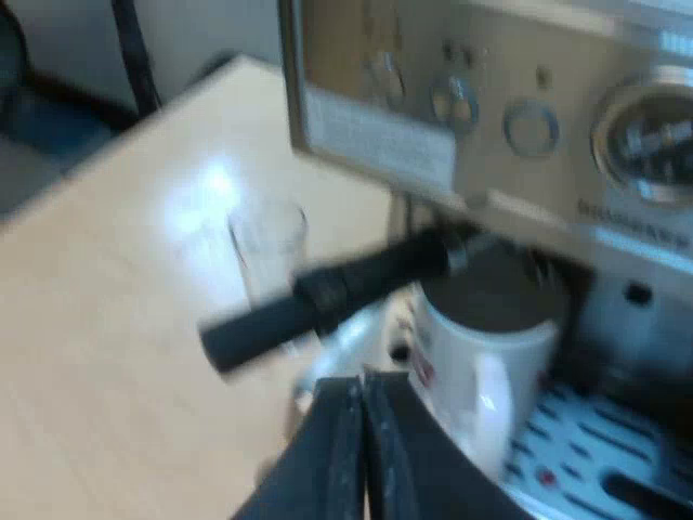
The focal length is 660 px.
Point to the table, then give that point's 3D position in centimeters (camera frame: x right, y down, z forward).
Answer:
(119,325), at (-18.7, 4.3, 52.7)

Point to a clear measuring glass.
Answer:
(269, 255)

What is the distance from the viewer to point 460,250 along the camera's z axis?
30.9 cm

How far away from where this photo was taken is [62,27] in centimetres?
186.7

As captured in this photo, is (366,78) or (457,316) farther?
(457,316)

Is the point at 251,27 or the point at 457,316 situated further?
the point at 251,27

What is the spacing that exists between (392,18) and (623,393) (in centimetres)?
29.1

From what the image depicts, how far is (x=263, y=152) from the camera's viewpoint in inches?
27.35

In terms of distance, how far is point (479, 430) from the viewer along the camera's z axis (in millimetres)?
324

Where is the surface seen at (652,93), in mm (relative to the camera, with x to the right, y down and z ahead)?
(93, -56, 210)

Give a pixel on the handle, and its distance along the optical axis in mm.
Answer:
(325, 298), 284 mm

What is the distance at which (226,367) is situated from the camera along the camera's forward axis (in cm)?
27.4

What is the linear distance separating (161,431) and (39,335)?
140 mm

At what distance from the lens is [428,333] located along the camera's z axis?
1.160ft

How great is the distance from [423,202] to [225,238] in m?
0.35

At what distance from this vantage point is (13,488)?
1.411ft

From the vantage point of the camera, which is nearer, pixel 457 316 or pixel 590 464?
pixel 457 316

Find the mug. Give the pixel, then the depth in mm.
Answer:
(482, 363), 334 mm

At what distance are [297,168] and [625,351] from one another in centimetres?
38.3

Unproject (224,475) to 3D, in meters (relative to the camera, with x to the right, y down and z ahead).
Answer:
(-0.087, 0.134, 0.438)

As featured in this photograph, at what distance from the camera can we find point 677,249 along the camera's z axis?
23.7 cm
